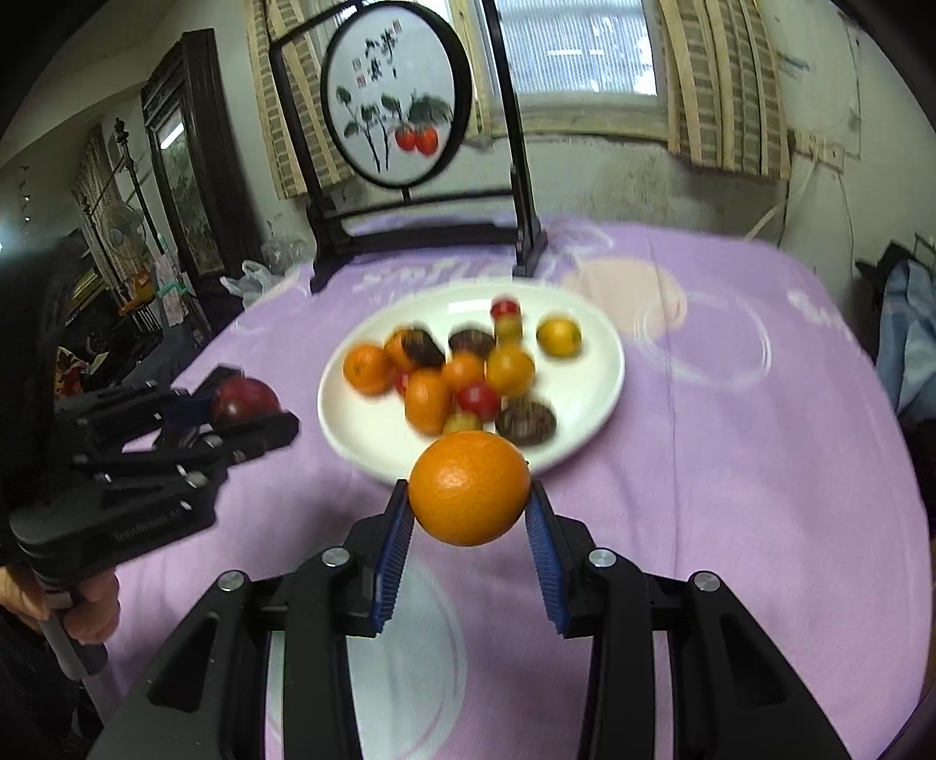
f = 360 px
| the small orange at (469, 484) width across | 4 centimetres |
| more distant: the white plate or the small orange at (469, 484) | the white plate |
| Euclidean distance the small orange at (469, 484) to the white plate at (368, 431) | 20 centimetres |
